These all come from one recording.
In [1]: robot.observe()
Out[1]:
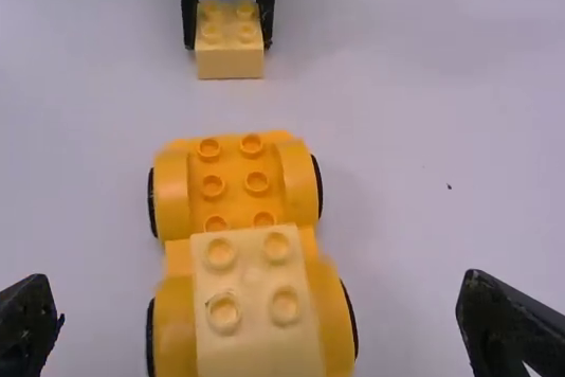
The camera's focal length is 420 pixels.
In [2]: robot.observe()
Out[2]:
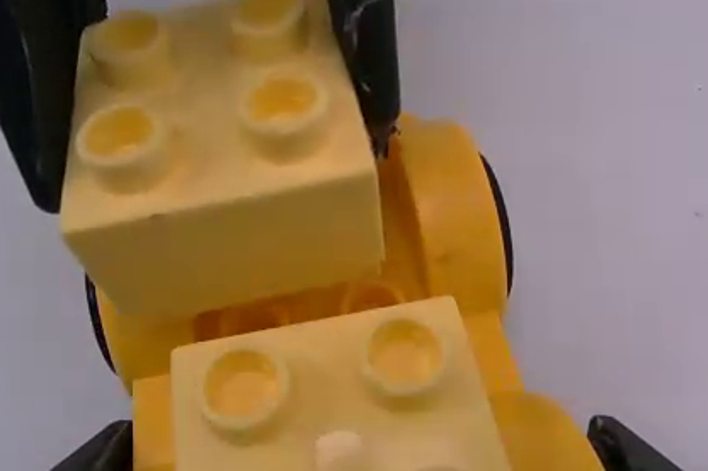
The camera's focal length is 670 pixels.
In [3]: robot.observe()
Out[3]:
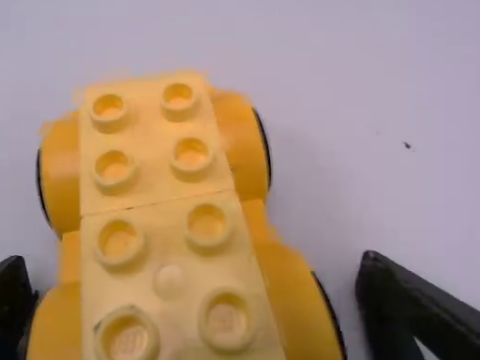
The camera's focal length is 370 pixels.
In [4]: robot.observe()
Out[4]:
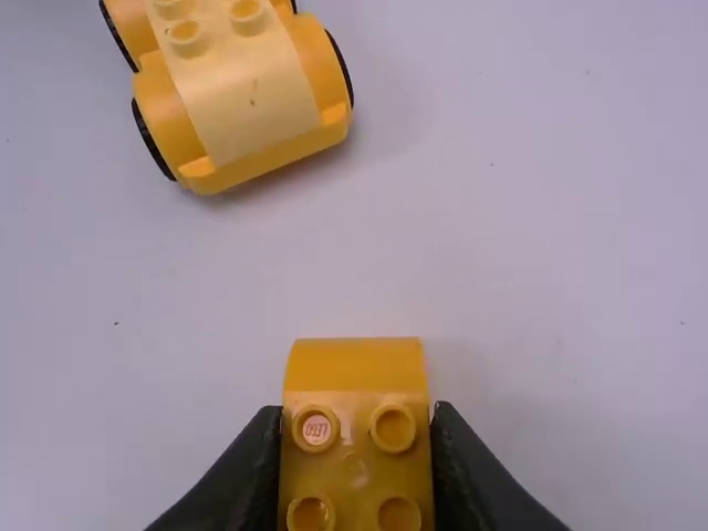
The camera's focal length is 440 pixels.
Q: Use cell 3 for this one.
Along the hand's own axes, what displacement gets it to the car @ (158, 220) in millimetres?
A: Left 7 mm, up 28 mm, back 13 mm
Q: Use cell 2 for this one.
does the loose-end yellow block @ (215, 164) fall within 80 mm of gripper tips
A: Yep
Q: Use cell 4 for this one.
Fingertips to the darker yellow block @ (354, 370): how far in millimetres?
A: 16 mm
